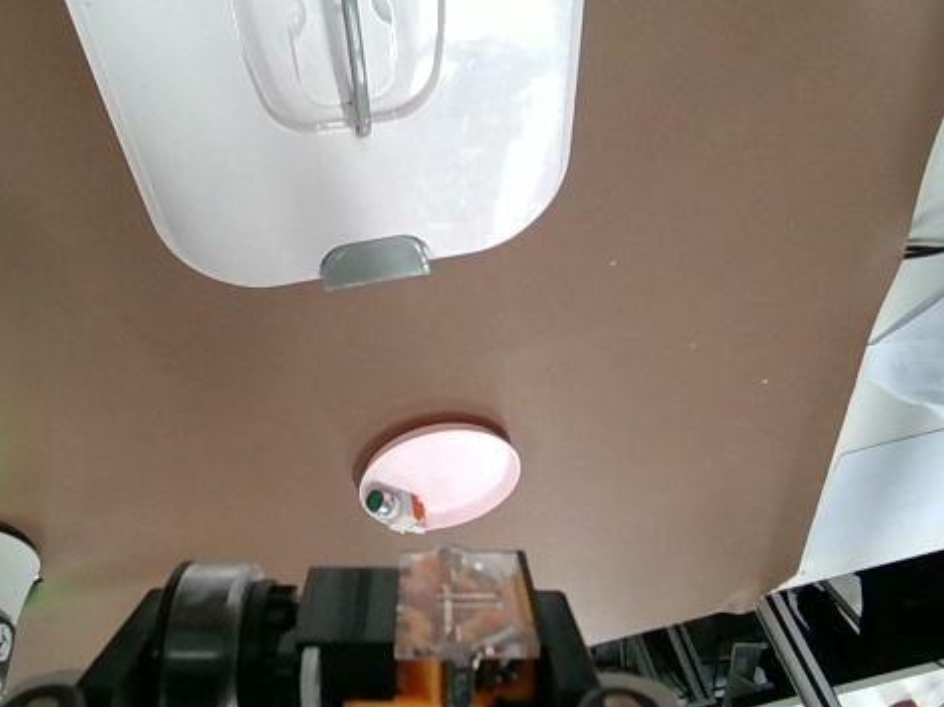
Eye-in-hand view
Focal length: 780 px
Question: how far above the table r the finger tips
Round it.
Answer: The drop is 45 cm.

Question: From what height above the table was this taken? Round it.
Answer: The camera is at 52 cm.

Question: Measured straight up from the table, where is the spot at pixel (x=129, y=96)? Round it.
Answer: It's 15 cm up.

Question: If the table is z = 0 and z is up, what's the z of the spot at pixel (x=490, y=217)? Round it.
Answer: It's 16 cm up.

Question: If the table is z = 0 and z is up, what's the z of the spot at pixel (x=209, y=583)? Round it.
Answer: It's 45 cm up.

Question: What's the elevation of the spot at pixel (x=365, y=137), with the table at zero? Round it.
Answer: Its height is 15 cm.

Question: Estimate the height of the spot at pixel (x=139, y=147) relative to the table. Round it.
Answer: Its height is 15 cm.

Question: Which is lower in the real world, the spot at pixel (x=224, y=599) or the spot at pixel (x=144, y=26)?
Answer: The spot at pixel (x=144, y=26) is lower.

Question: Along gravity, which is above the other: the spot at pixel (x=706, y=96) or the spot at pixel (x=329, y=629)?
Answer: The spot at pixel (x=329, y=629) is higher.

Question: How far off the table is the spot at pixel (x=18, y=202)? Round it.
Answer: It's 0 cm up.

